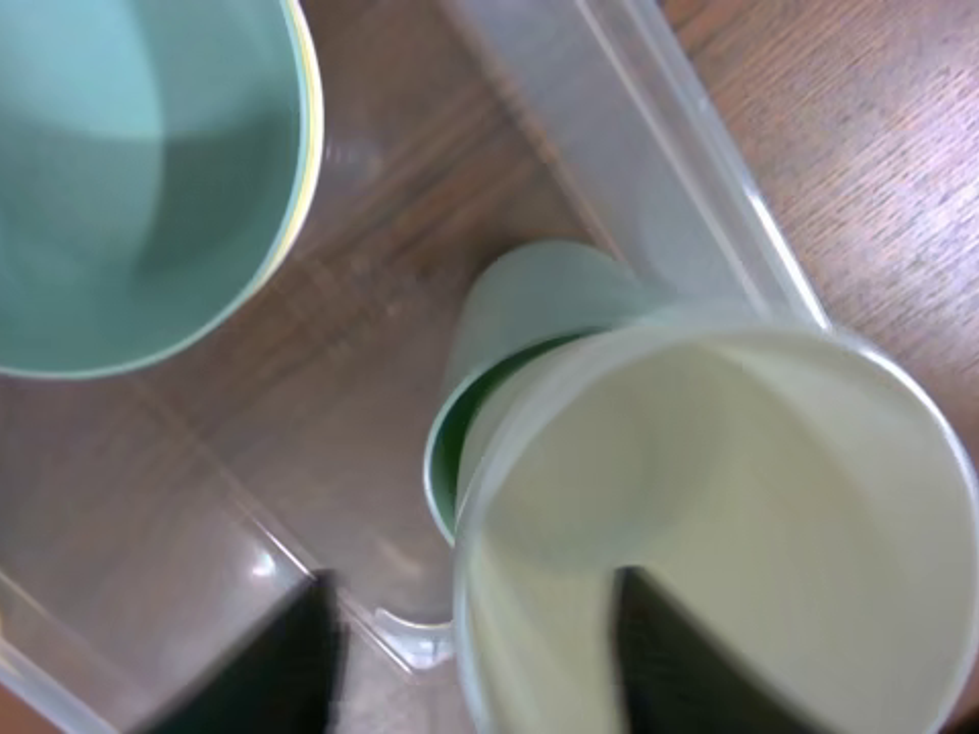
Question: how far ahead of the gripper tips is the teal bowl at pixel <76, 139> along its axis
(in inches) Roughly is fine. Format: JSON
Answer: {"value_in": 5}

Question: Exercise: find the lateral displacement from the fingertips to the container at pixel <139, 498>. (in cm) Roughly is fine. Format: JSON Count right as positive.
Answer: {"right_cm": -13}

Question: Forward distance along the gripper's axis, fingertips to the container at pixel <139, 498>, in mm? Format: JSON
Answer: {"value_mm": 127}

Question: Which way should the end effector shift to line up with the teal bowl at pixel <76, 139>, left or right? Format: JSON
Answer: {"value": "left"}

